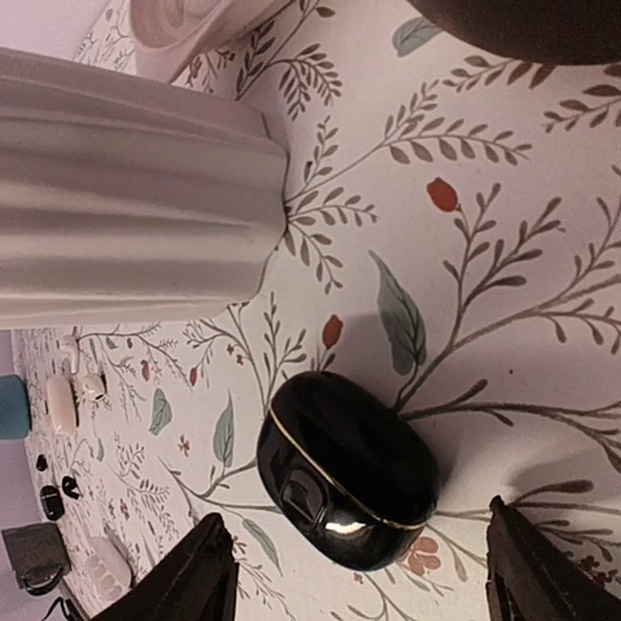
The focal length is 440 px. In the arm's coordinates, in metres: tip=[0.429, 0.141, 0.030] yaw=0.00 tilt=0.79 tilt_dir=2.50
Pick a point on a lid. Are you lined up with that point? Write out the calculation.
Lid: pixel (370, 453)
Spot straight below the gripper: (365, 529)
Offset right in the picture ≈ 0.000 m
Offset up in the picture ≈ 0.019 m
Picture right, in the arm's axes = (cos(yaw), sin(yaw)) = (cos(0.00), sin(0.00)) = (1.000, 0.000)
Picture up, in the arm's axes = (-sin(yaw), cos(yaw)) = (0.000, 1.000)
Move = offset right * picture right + offset up * picture up = 0.000 * (1.000, 0.000) + 0.019 * (0.000, 1.000) = (0.000, 0.019) m
Target = tip + move = (0.429, 0.141) + (0.000, 0.019) = (0.429, 0.160) m
Length of the move = sqrt(0.000^2 + 0.019^2) = 0.019 m
Lined up (within 0.02 m)? 0.019 < 0.02, so yes
